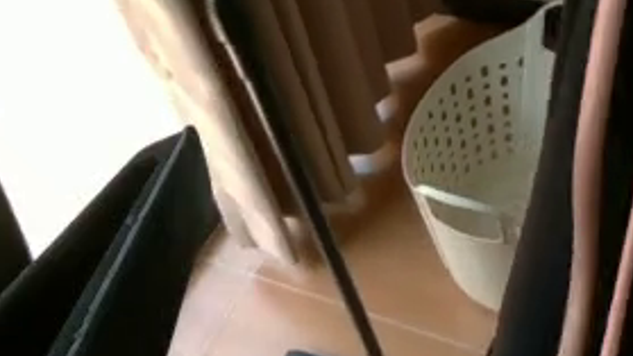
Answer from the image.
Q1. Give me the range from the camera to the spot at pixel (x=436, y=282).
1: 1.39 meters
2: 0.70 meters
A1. 1

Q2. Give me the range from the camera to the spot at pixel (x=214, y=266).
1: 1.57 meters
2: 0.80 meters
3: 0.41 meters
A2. 1

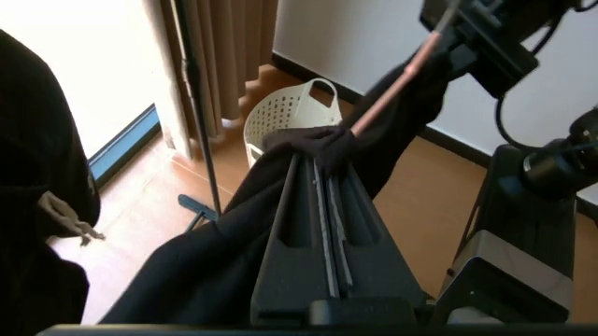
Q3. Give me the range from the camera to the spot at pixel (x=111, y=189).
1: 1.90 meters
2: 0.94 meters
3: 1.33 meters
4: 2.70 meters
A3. 3

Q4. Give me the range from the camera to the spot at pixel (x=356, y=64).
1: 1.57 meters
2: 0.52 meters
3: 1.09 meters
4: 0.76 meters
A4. 1

